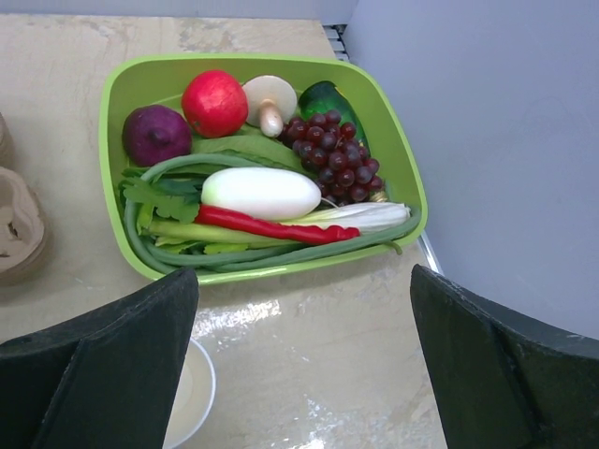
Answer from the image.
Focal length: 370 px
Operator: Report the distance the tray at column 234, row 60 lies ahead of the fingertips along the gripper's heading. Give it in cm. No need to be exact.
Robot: 37 centimetres.
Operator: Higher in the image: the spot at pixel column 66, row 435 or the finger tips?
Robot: The finger tips.
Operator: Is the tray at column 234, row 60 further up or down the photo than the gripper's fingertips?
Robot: Up.
